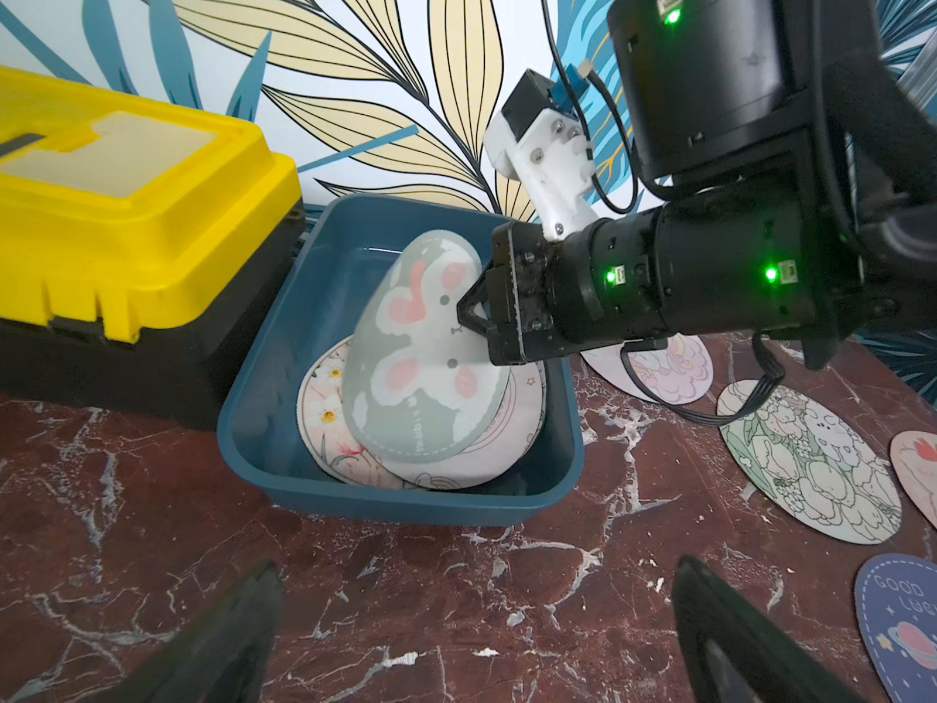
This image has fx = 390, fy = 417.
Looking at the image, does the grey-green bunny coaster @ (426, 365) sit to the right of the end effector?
no

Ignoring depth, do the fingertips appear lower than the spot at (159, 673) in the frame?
no

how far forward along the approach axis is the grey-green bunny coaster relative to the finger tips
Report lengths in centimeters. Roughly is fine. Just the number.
20

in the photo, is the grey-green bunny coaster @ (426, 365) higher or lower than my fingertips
higher

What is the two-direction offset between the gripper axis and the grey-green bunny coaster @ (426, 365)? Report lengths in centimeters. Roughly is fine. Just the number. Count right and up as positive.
(-4, -6)

